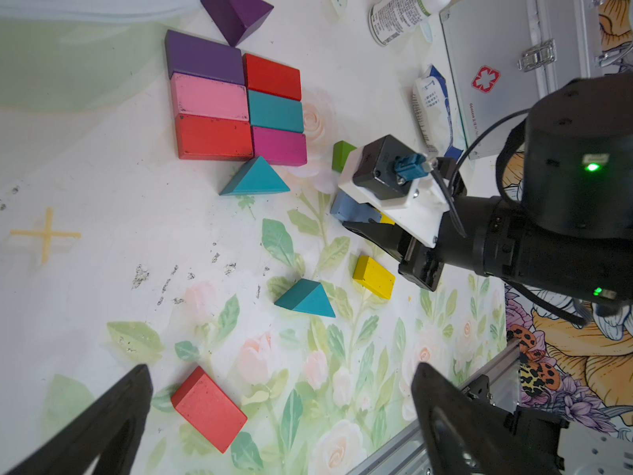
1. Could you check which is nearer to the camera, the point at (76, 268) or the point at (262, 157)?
point at (76, 268)
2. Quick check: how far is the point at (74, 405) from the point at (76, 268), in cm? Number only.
8.3
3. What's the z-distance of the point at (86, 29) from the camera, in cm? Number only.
16.1
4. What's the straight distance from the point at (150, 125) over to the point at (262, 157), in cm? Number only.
8.7
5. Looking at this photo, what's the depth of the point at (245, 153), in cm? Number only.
22.4
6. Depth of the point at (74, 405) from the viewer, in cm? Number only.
15.8
